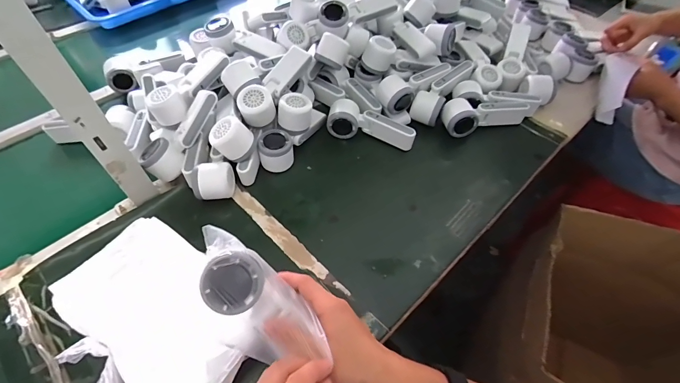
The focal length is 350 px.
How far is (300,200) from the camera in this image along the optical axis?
0.581 meters

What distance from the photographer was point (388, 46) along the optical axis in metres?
0.670

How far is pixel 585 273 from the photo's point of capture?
0.925 meters

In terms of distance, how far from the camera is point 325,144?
0.647 meters

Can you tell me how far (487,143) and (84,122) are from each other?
665 mm

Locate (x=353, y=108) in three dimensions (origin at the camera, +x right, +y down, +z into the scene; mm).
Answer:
(25, -156, 653)

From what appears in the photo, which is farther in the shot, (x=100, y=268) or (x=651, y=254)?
(x=651, y=254)

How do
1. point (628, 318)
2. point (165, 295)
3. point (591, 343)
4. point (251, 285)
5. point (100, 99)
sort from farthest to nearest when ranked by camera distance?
1. point (591, 343)
2. point (628, 318)
3. point (100, 99)
4. point (165, 295)
5. point (251, 285)

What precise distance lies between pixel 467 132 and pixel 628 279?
0.621 m

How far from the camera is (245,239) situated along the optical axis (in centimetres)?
53.2

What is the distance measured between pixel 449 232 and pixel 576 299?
29.11 inches

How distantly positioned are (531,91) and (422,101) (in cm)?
22.5

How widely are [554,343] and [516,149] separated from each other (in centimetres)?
78.5

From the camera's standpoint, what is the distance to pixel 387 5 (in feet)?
2.294

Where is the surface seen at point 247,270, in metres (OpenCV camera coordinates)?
(-0.087, 0.074, 0.325)

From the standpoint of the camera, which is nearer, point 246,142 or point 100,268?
point 100,268

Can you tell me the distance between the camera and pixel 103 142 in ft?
1.517

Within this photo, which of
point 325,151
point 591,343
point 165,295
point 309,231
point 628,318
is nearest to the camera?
point 165,295

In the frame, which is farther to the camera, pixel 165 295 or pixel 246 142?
pixel 246 142

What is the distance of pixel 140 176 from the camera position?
0.530 m

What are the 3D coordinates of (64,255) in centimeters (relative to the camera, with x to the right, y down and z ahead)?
(-40.0, 9.3, 50.2)

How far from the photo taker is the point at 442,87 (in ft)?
2.227

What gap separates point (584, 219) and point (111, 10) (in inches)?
51.03
